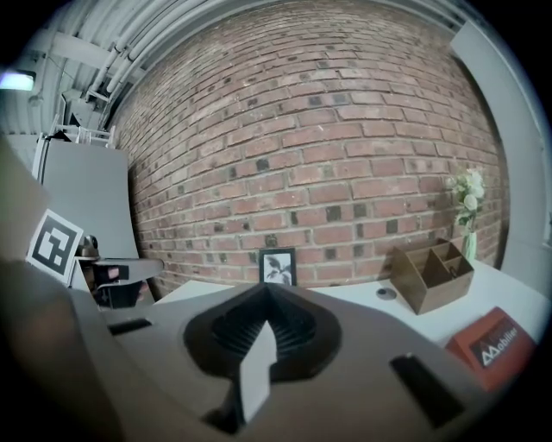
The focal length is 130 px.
### How much distance lies between pixel (x=225, y=240) and pixel (x=205, y=232), point to point? (in centimetres)
9.0cm

### How far off is pixel (x=187, y=267) from whoever took this picture? (in centimetres)
51.6cm

### Could you check which is nearer to the camera, pixel (x=205, y=232) or pixel (x=351, y=201)?
pixel (x=351, y=201)

